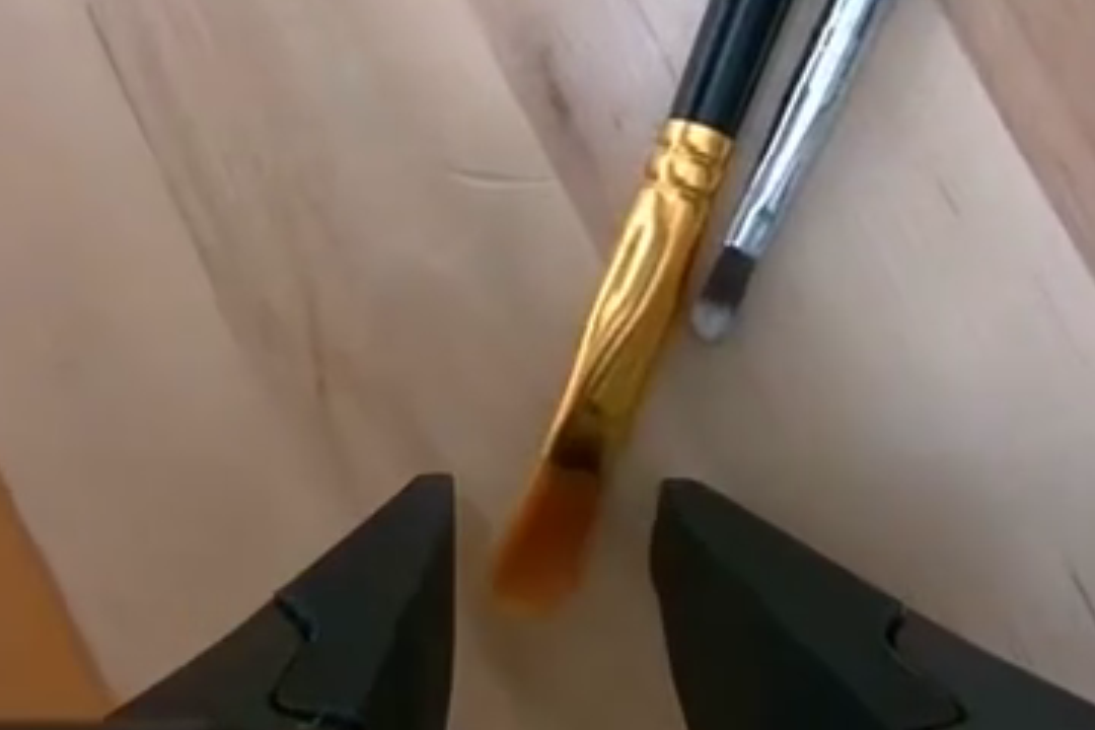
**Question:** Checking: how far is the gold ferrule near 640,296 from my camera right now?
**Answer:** Looks like 10.6 cm.

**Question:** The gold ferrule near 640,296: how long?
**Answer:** My estimate is 3.9 cm.

